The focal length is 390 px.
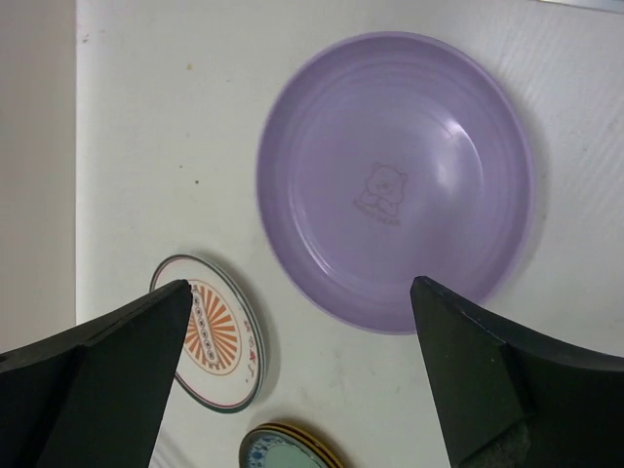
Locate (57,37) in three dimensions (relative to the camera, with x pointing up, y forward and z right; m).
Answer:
(0.236, 0.450, -0.303)

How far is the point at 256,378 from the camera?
0.375 metres

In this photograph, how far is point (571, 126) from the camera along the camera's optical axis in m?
0.208

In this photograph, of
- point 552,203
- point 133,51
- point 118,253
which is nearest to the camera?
point 552,203

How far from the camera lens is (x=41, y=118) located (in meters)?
0.474

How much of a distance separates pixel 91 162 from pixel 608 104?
1.792 feet

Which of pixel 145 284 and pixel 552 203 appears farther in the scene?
pixel 145 284

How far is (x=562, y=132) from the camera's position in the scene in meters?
0.211

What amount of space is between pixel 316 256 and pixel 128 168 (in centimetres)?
28.9

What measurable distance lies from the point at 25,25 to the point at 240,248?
35.2 cm

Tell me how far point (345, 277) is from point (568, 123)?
0.173 metres

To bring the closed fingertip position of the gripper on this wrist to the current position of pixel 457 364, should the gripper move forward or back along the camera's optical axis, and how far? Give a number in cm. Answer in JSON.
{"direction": "back", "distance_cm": 4.7}

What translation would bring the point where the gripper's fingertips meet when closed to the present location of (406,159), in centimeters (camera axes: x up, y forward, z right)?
(7.1, 10.7, 6.6)

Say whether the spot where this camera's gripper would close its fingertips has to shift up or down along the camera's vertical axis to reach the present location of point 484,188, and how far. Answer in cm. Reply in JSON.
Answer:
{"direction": "up", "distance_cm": 4.9}

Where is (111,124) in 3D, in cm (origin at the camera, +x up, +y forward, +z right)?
(13.6, 46.3, -24.5)

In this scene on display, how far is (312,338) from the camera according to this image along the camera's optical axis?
0.349 meters

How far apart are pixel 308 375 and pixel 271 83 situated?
10.33 inches

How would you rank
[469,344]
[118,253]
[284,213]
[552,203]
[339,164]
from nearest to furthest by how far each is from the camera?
[469,344]
[552,203]
[339,164]
[284,213]
[118,253]

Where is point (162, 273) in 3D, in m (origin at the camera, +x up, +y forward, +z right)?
(-0.041, 0.431, -0.170)

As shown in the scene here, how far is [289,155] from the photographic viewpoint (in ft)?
0.989

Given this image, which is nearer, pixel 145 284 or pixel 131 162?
pixel 131 162

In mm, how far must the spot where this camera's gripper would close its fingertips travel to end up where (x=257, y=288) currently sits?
233

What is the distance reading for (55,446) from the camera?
7.2cm

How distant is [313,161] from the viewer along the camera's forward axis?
294 millimetres

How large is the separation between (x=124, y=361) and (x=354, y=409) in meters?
0.282

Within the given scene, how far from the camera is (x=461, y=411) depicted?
100mm

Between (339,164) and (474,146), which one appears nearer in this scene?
(474,146)
